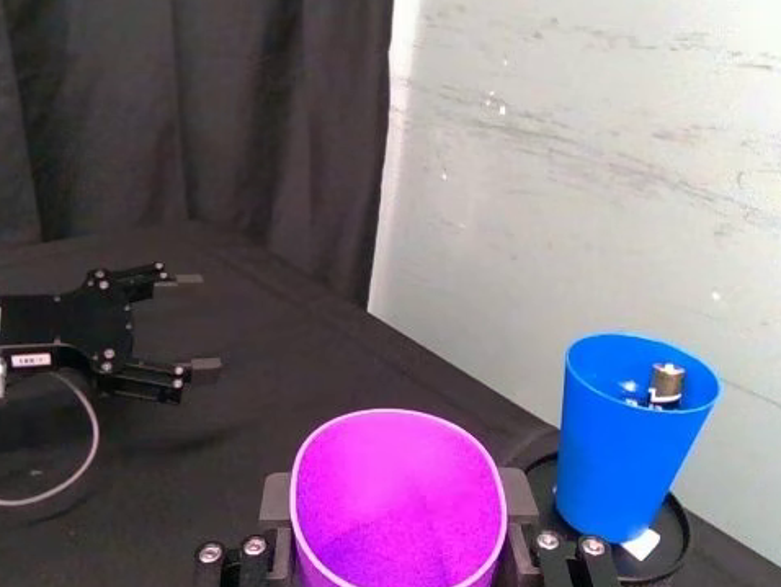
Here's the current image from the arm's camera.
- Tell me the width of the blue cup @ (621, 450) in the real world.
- ~5.4cm
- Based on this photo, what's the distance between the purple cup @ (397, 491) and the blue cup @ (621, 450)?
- ~14.0cm
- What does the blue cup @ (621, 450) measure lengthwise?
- ~9.4cm
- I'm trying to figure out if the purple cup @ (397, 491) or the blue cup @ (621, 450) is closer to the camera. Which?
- the purple cup
